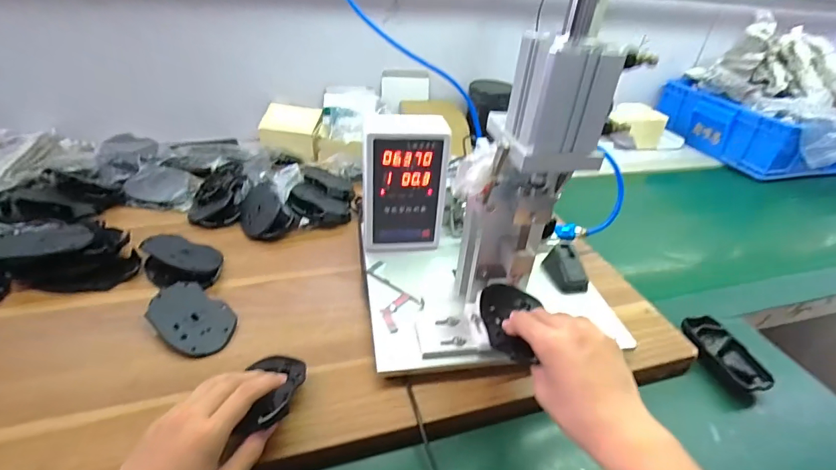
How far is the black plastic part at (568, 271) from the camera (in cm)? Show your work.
Opposite edges: (556, 244), (579, 293)
Physical size ~ 7.3 cm
Size in pixels = sqrt((579 - 556)**2 + (293 - 244)**2) = 54 px
Focal length ~ 420 px
Depth = focal length * physical size / size in pixels = 420 * 7.3 / 54 = 56.8 cm
